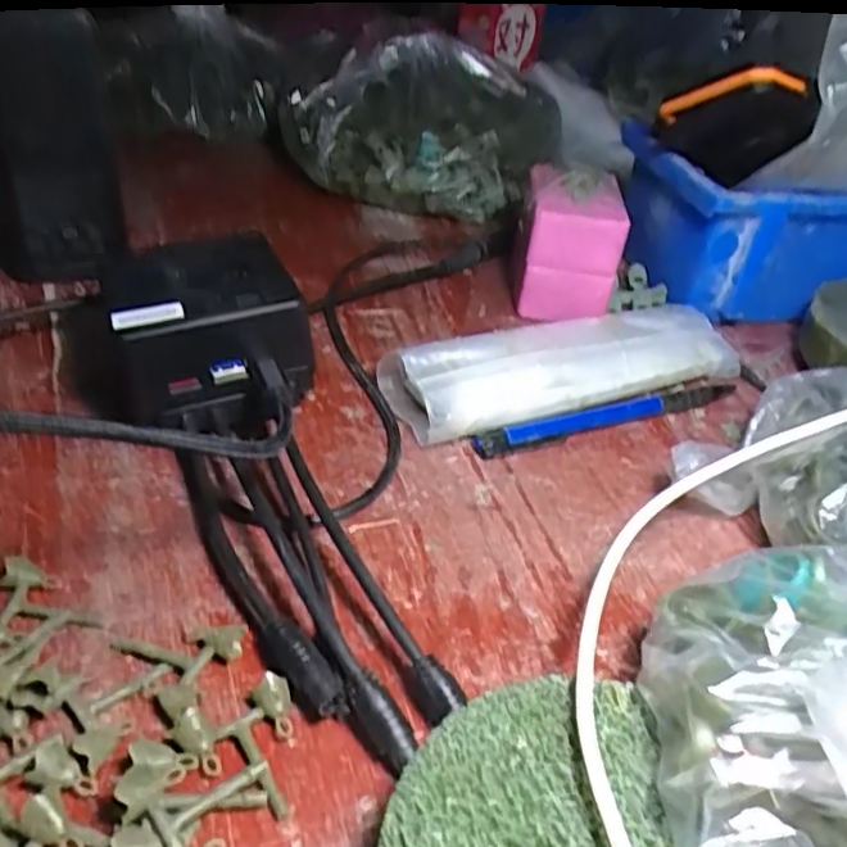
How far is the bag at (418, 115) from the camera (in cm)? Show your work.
Edges: (278, 122), (560, 122)
Physical span across the line of sight ≈ 18.5 cm
Span in pixels = 560 - 278 = 282 px
Focal length ≈ 760 px
Depth = focal length * physical span / span in pixels = 760 * 18.5 / 282 = 49.9 cm
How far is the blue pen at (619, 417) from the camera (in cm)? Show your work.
Edges: (473, 448), (734, 385)
Physical span across the line of sight ≈ 12.2 cm
Span in pixels = sqrt((734 - 473)^2 + (448 - 385)^2) = 268 px
Depth = focal length * physical span / span in pixels = 760 * 12.2 / 268 = 34.6 cm
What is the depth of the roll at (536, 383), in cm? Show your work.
Edges: (388, 402), (722, 336)
Physical span across the line of sight ≈ 16.1 cm
Span in pixels = sqrt((722 - 388)^2 + (402 - 336)^2) = 340 px
Depth = focal length * physical span / span in pixels = 760 * 16.1 / 340 = 36.0 cm
